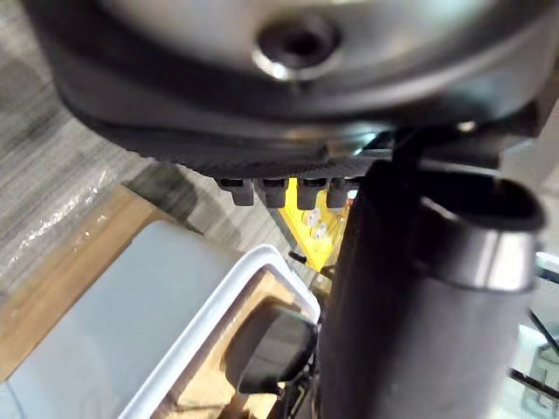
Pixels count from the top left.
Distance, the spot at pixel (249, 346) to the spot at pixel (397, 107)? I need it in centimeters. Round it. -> Around 45 cm
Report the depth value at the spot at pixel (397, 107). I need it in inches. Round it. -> Around 2 in
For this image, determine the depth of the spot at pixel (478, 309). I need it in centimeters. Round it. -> Around 4 cm
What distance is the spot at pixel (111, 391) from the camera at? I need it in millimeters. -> Around 387 mm
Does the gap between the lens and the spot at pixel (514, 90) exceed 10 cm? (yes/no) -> No
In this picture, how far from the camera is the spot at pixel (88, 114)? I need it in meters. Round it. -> Around 0.05 m
